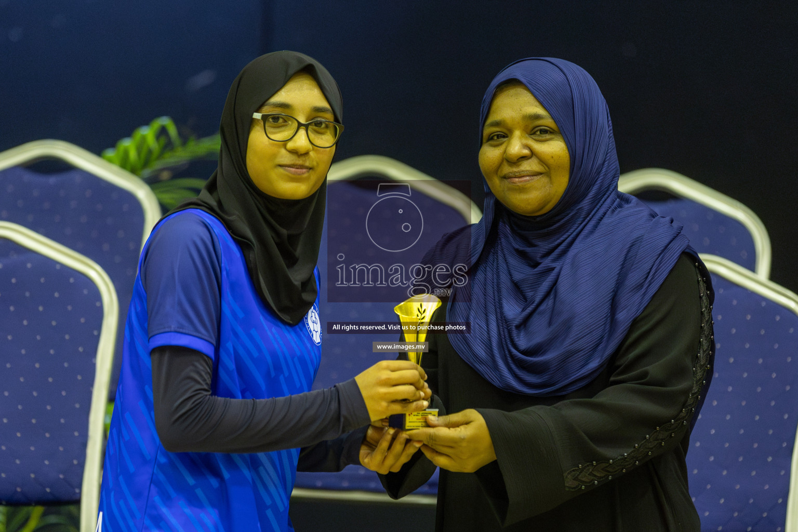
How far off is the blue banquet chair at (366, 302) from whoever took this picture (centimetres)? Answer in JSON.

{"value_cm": 133.7}

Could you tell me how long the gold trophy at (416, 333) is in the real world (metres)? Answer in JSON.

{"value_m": 0.201}

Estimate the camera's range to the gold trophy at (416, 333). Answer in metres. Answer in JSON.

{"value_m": 1.276}

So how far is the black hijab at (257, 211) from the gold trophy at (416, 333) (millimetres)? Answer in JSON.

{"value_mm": 297}

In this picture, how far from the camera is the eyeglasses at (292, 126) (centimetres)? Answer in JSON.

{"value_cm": 126.8}

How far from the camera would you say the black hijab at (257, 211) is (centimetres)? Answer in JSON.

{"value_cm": 126.7}

